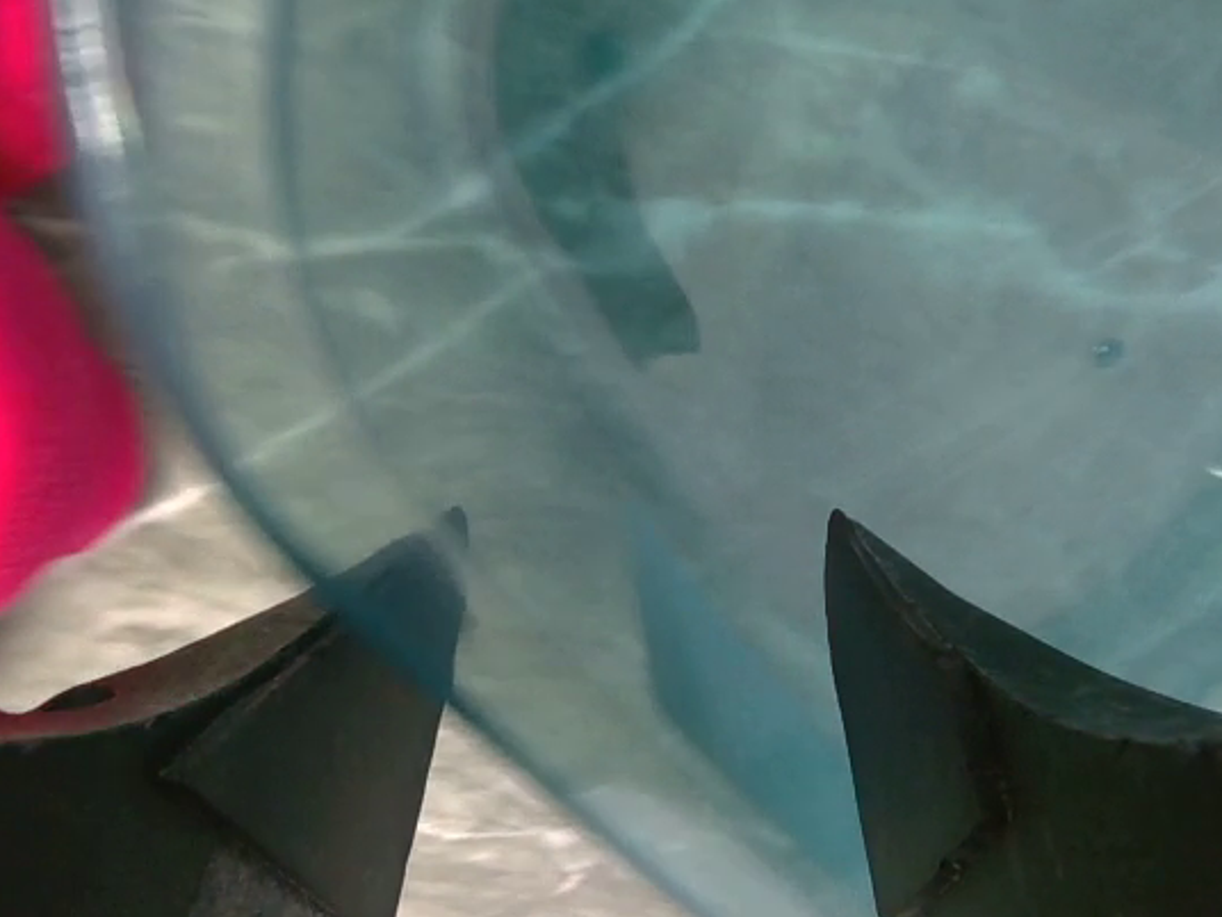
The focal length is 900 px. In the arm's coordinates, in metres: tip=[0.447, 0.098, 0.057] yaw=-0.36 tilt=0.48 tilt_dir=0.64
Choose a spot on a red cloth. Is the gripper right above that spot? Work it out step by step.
Red cloth: pixel (33, 457)
Spot straight below the gripper: (594, 425)
Offset right in the image: about -0.088 m
Offset up in the image: about 0.021 m (measured parallel to the ground, though from here the point appears below the landing spot)
Image right, in the arm's axes = (cos(yaw), sin(yaw)) = (cos(-0.36), sin(-0.36)) = (0.936, -0.352)
Image up, in the arm's axes = (-sin(yaw), cos(yaw)) = (0.352, 0.936)
Move = offset right * image right + offset up * image up = -0.088 * (0.936, -0.352) + 0.021 * (0.352, 0.936) = (-0.075, 0.051) m
New position = tip + move = (0.447, 0.098) + (-0.075, 0.051) = (0.372, 0.149) m
Length of the move = sqrt((-0.075)^2 + 0.051^2) = 0.091 m
Lined up (within 0.02 m)? 0.091 >= 0.02, so no
